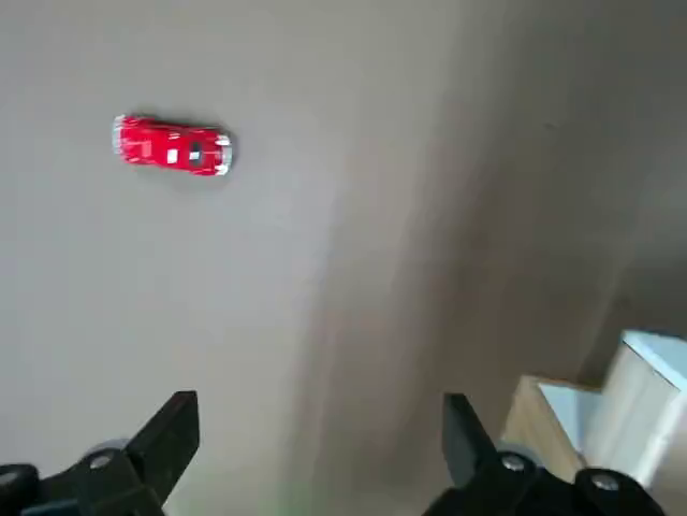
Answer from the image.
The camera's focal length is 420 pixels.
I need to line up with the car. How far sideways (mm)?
left by 159

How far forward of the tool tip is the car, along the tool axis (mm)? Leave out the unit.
251

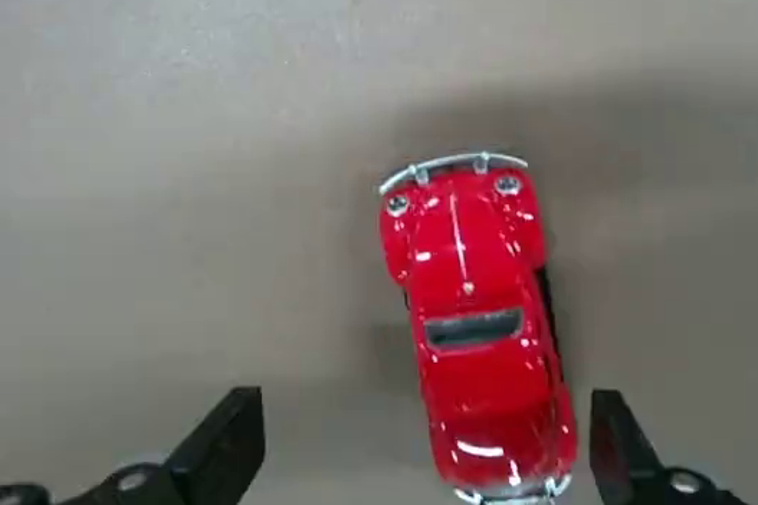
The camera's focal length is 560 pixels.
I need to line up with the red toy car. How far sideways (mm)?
right by 12

